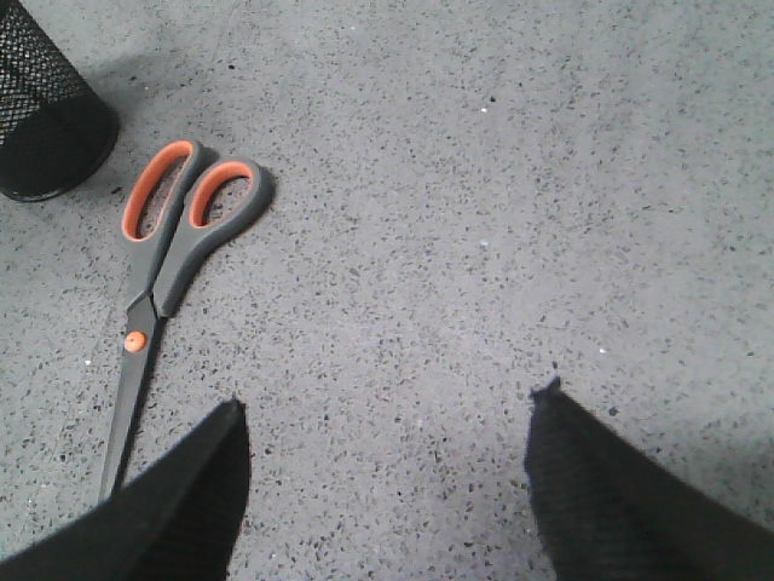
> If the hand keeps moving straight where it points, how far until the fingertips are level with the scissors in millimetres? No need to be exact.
186
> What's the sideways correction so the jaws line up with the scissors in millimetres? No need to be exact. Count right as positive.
-110
